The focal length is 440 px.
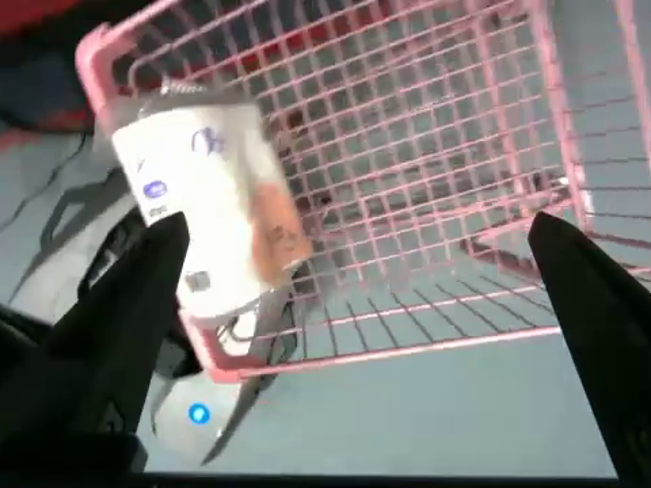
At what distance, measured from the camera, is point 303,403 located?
0.990 meters

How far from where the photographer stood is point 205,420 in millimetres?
877

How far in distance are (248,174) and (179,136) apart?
0.069m

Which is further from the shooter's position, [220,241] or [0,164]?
[0,164]

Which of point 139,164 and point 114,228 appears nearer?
point 139,164

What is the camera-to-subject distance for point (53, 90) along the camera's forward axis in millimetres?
700

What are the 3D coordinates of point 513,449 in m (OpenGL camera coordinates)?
(0.405, -0.445, -0.969)

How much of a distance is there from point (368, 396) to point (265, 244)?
0.697 meters

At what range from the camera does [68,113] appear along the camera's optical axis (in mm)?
712

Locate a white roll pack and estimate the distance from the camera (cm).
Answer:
(209, 231), 33.1 cm

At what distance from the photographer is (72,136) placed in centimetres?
72.5

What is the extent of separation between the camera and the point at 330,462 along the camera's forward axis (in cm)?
103.4

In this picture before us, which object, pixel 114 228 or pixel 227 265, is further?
pixel 114 228

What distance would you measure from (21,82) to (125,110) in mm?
492

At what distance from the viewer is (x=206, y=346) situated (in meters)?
0.384

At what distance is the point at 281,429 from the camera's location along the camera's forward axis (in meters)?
1.017

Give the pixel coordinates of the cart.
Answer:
(460, 163)

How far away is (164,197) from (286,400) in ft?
2.531

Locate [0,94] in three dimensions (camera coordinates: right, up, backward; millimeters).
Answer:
(-520, 240, -704)
